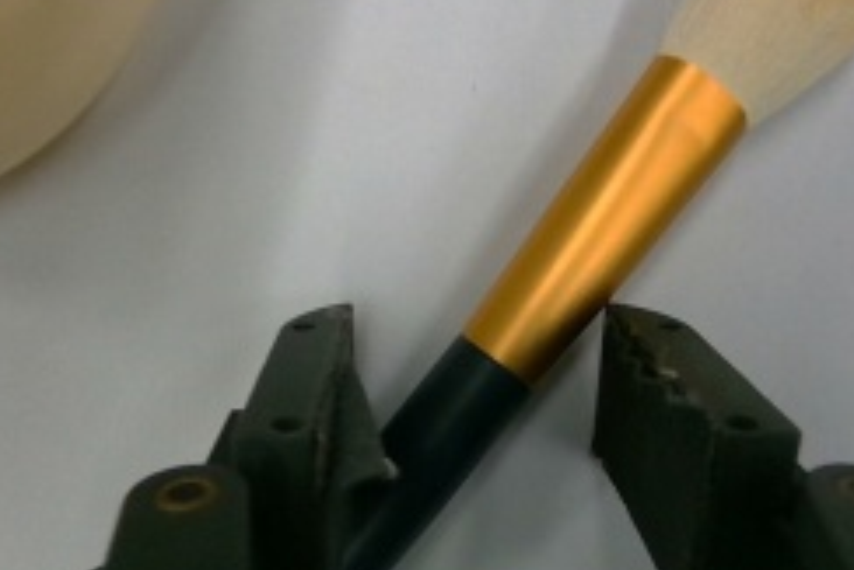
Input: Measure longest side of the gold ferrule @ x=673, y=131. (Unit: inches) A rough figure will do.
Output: 2 in
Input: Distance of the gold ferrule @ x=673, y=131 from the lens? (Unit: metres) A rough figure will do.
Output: 0.10 m
